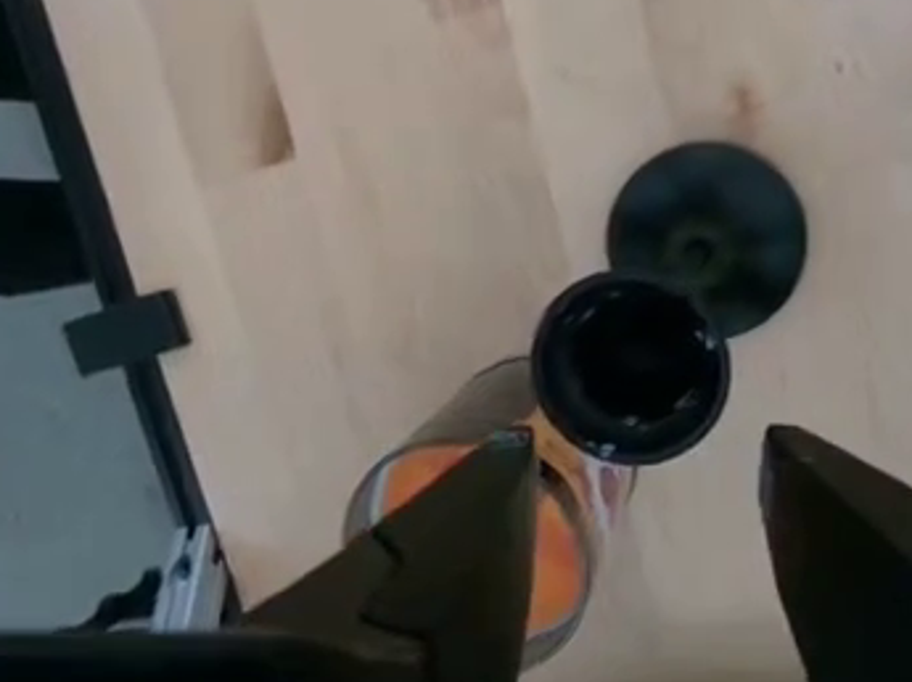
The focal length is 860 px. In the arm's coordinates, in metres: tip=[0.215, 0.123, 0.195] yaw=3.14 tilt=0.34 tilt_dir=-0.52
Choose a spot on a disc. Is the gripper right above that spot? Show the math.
Disc: at (707, 215)
Spot straight below the gripper: (689, 386)
Error right in the image ≈ -0.019 m (measured in the arm's xy plane; from this camera angle, the point appears right of the landing spot)
Error up in the image ≈ 0.016 m
Image right, in the arm's axes = (cos(yaw), sin(yaw)) = (cos(3.14), sin(3.14)) = (-1.000, 0.002)
Image up, in the arm's axes = (-sin(yaw), cos(yaw)) = (-0.002, -1.000)
Move = error right · image right + error up · image up = -0.019 · (-1.000, 0.002) + 0.016 · (-0.002, -1.000) = (0.019, -0.016) m
Target = tip + move = (0.215, 0.123) + (0.019, -0.016) = (0.234, 0.107) m
Distance to move = √(0.019² + (-0.016)²) = 0.025 m
Lined up (within 0.02 m)? 0.025 ≥ 0.02, so no
